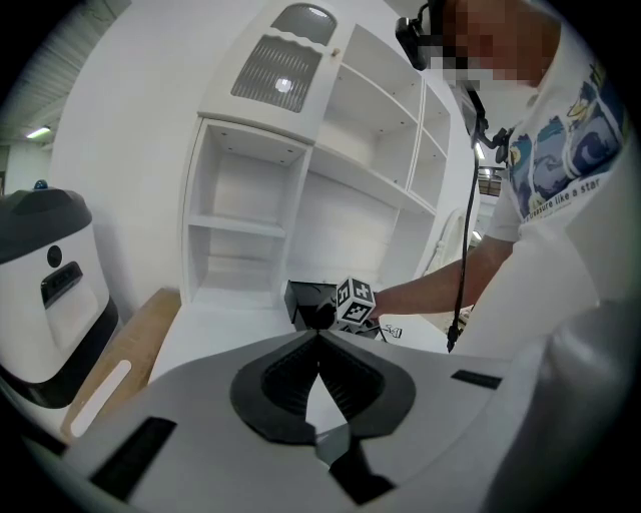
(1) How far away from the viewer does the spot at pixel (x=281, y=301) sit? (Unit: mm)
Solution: 530 millimetres.
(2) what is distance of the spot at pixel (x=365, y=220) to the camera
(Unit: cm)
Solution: 77.1 centimetres.
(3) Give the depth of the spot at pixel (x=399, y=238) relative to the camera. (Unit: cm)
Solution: 83.3 centimetres.
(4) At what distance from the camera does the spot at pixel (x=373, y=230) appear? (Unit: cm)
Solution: 81.4 centimetres.
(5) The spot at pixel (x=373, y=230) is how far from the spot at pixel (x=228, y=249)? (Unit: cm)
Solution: 72.8 centimetres.
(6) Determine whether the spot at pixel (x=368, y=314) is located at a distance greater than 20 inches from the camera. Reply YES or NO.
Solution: NO.
